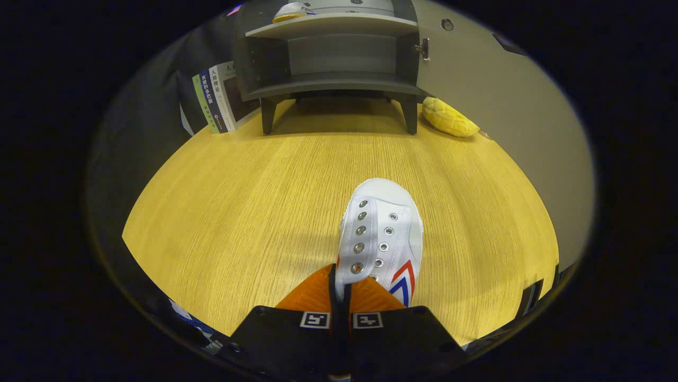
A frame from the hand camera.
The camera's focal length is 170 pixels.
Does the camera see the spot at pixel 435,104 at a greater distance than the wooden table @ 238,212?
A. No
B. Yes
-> B. Yes
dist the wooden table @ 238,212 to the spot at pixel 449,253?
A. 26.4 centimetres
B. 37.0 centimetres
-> A. 26.4 centimetres
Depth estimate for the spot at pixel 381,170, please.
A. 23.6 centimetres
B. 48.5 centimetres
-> A. 23.6 centimetres
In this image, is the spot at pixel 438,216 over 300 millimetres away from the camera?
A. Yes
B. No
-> B. No
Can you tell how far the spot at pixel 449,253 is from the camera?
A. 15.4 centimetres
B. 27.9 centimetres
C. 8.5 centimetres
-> A. 15.4 centimetres
